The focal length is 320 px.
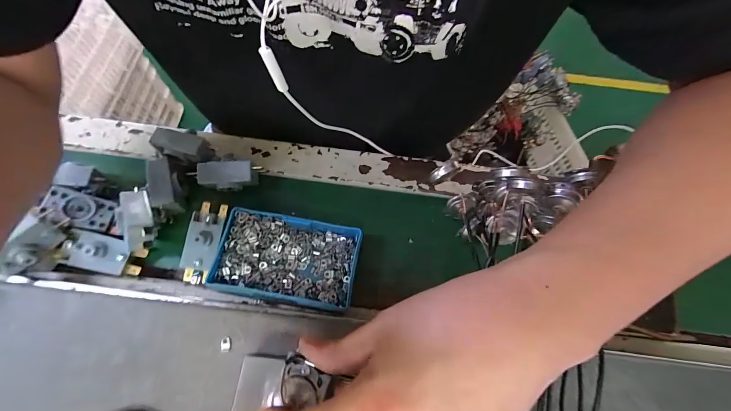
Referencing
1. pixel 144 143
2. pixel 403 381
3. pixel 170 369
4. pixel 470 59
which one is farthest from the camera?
pixel 144 143

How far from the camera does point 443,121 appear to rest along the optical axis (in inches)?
12.62

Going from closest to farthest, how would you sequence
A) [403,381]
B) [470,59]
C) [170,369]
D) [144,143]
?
[403,381], [170,369], [470,59], [144,143]

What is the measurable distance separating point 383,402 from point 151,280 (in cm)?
24.2

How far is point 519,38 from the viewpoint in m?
0.233

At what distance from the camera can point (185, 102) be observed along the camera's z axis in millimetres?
1111

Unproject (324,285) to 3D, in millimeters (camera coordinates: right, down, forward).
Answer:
(-35, 68, 273)

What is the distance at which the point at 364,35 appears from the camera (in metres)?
0.220

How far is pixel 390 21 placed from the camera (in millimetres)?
206

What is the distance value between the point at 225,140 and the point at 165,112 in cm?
90.1

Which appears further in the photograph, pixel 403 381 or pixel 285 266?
pixel 285 266

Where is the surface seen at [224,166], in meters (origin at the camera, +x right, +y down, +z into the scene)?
(-0.127, -0.035, 0.289)

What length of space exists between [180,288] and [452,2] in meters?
0.295

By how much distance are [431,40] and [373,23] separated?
4.1cm

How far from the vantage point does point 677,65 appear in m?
0.188

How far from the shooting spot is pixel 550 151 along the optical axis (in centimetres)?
86.3

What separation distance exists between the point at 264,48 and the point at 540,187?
198 millimetres

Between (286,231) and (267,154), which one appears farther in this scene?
(267,154)

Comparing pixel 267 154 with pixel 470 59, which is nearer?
pixel 470 59

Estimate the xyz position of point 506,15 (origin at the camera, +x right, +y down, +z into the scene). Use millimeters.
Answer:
(105, -141, 238)

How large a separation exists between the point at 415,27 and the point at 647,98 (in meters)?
0.993

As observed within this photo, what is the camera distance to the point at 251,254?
0.902 feet

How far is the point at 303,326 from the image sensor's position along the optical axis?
243 mm
